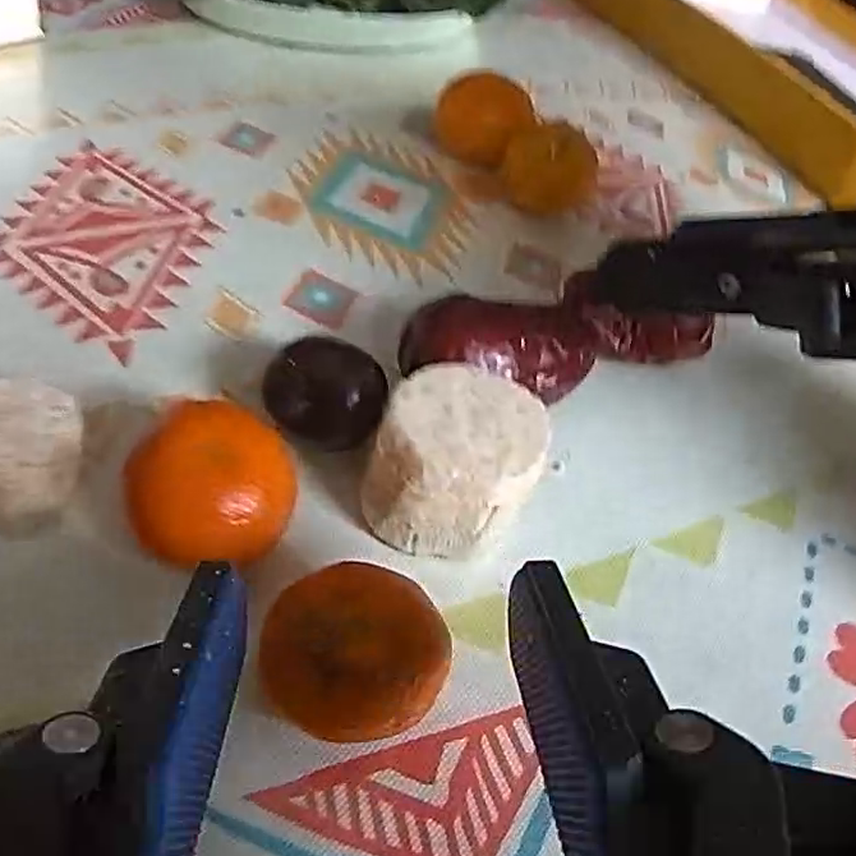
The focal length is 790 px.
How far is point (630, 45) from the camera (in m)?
0.409
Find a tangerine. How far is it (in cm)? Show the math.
Location: (215, 475)
Opposite edges: (125, 486), (296, 478)
Size in the image = √((296 − 125)² + (486 − 478)²) = 171 px
True size ≈ 3.3 cm
Depth = focal length × true size / size in the image = 790 × 3.3 / 171 = 15.2 cm
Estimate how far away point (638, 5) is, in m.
0.400
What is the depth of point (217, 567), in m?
0.112
